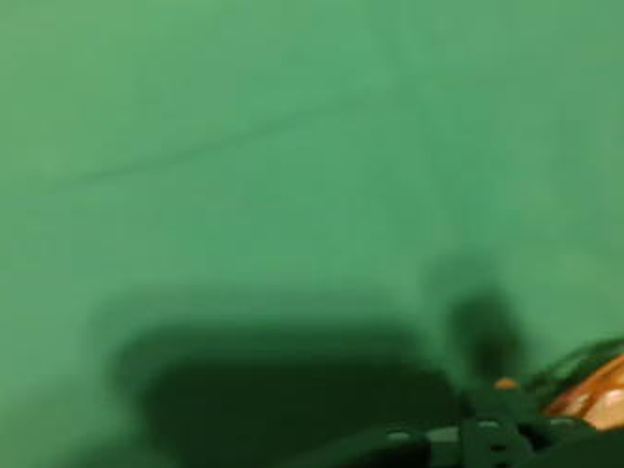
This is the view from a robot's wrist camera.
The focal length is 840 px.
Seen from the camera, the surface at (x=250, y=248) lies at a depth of 10.8 inches.
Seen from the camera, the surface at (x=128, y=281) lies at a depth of 10.4 inches.
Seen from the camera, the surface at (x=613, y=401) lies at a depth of 10.7 inches.
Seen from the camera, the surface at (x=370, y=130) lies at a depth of 11.2 inches.
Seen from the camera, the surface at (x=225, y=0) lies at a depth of 10.8 inches.
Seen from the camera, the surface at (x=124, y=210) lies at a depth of 10.4 inches.
